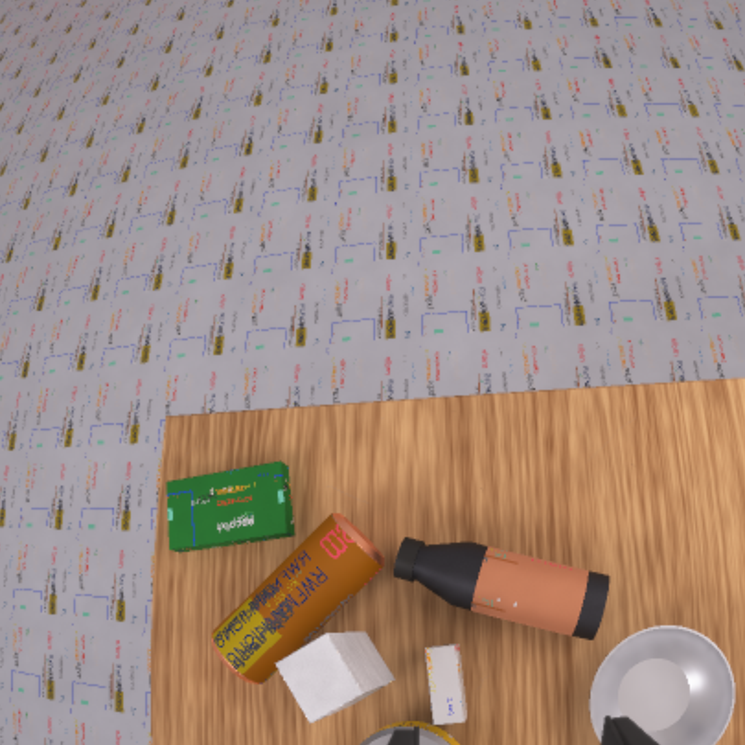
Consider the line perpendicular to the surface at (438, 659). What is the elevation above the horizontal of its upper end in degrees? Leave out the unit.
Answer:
90
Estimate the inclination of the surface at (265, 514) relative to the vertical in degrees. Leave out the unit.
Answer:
90
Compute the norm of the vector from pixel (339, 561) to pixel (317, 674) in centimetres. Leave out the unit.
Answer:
9
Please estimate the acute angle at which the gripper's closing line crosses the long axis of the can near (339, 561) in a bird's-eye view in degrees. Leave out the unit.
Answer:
44
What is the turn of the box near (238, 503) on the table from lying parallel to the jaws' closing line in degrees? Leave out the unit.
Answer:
8
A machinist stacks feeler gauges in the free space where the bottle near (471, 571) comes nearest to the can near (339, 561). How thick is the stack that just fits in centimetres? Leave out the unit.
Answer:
1
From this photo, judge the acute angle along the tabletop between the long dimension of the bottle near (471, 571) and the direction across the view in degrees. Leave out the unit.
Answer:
18
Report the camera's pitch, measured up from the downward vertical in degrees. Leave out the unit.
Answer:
26
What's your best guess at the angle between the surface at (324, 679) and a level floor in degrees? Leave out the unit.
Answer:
0
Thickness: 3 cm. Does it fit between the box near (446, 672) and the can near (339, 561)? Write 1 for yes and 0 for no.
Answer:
1
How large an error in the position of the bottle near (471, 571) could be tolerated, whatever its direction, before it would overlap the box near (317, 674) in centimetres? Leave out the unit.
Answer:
5
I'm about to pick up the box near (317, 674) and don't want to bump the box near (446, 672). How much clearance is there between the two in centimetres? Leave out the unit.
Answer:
3
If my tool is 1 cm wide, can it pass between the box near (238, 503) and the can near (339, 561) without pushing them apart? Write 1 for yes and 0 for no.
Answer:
1
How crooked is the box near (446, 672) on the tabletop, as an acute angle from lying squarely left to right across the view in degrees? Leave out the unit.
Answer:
86
